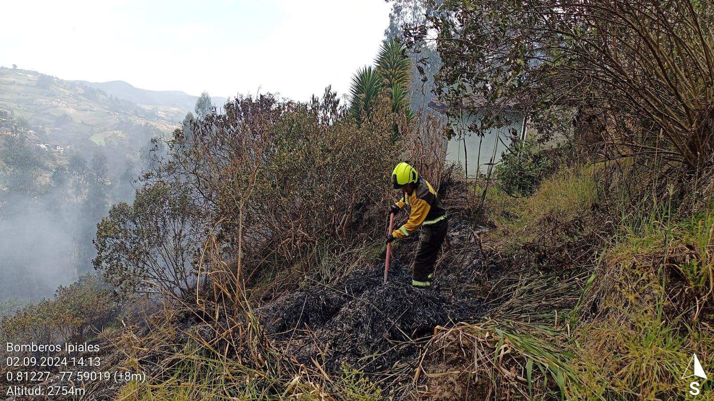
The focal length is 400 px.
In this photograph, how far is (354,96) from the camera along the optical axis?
14906 mm

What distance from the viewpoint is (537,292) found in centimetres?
389

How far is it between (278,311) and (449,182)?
4.96 meters

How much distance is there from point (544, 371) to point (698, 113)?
2.59 m

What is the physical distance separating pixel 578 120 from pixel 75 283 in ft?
85.3

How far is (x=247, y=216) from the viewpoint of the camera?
664 centimetres

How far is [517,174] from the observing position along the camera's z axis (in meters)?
8.70

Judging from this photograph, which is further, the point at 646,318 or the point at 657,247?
the point at 657,247

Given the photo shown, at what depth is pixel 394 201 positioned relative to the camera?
23.0 feet

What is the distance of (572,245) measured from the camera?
4.04 meters

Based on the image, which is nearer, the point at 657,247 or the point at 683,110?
the point at 657,247

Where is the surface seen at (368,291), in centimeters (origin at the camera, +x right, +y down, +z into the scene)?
(13, 101, 448)

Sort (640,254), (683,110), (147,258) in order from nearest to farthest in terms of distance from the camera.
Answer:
(640,254) < (683,110) < (147,258)

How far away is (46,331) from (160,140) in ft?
28.8

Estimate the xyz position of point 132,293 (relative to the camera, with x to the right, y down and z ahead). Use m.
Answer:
(-5.03, 2.09, 9.02)

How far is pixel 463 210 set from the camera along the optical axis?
296 inches

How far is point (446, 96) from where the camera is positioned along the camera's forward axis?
180 inches

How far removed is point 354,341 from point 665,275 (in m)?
2.39

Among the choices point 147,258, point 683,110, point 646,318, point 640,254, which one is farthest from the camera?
point 147,258

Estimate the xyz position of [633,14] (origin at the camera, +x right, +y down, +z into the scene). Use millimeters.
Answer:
(2147, -1447, 3127)

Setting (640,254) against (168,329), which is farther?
(168,329)

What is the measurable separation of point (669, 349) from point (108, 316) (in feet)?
57.2

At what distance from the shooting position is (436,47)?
4.30 metres
